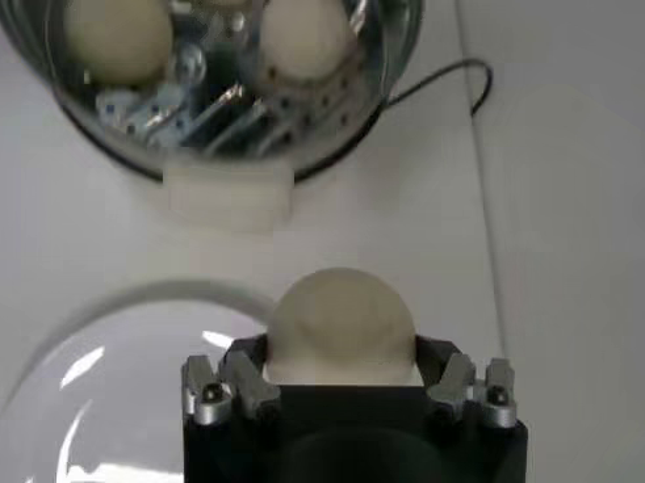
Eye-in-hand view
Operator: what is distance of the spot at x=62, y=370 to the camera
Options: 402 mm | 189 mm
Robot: 402 mm
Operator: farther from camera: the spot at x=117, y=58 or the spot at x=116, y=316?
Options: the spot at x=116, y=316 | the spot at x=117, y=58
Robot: the spot at x=116, y=316
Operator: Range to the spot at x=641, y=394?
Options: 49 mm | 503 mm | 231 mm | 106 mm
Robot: 503 mm
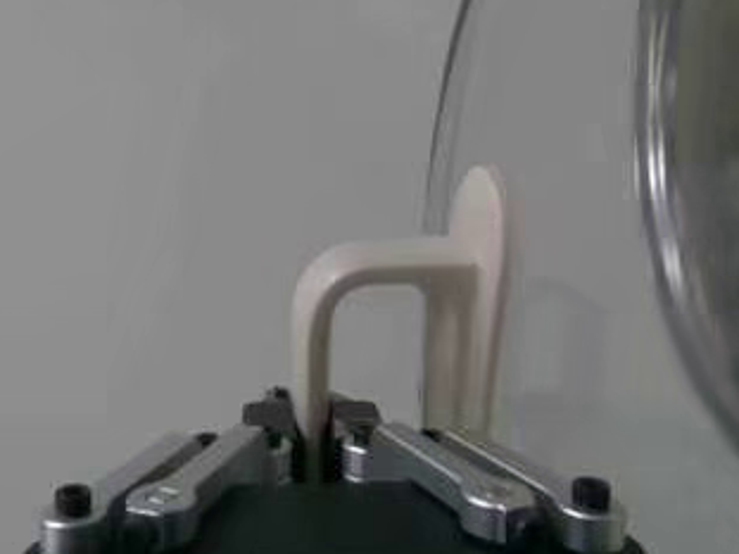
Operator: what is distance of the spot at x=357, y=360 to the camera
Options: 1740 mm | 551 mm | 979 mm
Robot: 551 mm
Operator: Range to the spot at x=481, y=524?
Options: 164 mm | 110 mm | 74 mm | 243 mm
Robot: 164 mm
